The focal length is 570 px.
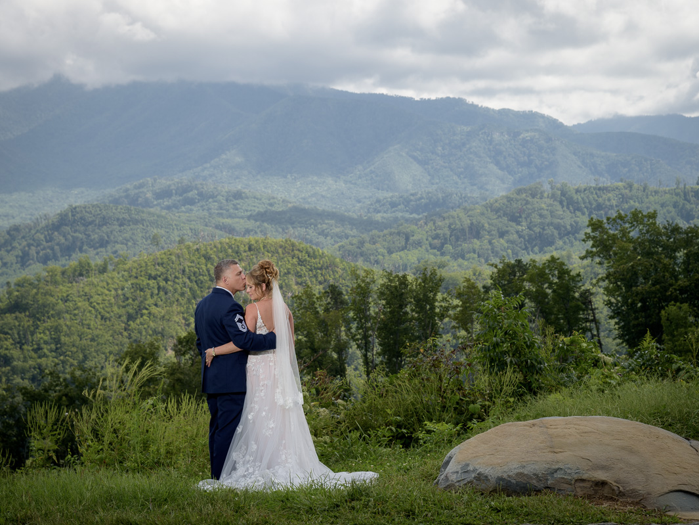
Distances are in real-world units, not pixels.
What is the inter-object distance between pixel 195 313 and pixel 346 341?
134 feet

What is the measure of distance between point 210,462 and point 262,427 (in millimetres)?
851

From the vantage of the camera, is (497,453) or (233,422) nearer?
(497,453)

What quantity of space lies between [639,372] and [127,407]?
629 cm

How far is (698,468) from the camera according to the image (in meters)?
3.74

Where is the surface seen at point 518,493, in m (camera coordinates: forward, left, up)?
(3.86, -1.15, -1.57)

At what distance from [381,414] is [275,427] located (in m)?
1.77

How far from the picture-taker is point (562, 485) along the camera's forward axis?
3.80 m

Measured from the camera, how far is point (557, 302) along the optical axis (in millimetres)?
37786

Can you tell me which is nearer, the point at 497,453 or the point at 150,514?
the point at 150,514

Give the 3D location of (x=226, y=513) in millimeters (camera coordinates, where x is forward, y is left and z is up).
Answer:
(3506, 753, -1539)

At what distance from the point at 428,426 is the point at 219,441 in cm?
216

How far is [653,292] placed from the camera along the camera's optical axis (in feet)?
103

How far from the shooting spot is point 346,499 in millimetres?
3756

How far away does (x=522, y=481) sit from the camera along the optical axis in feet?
12.7

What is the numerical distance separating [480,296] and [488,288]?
0.88m

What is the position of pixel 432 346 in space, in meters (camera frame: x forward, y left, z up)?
(8.75, -1.27, -1.30)

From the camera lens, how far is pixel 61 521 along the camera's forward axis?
3.47m

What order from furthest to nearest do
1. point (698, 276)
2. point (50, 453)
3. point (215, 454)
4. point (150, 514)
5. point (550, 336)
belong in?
1. point (698, 276)
2. point (550, 336)
3. point (50, 453)
4. point (215, 454)
5. point (150, 514)

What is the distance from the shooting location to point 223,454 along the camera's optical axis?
5160mm

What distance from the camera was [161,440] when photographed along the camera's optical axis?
6093mm

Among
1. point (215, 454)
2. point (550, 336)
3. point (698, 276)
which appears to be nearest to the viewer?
point (215, 454)

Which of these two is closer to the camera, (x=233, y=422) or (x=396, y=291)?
(x=233, y=422)
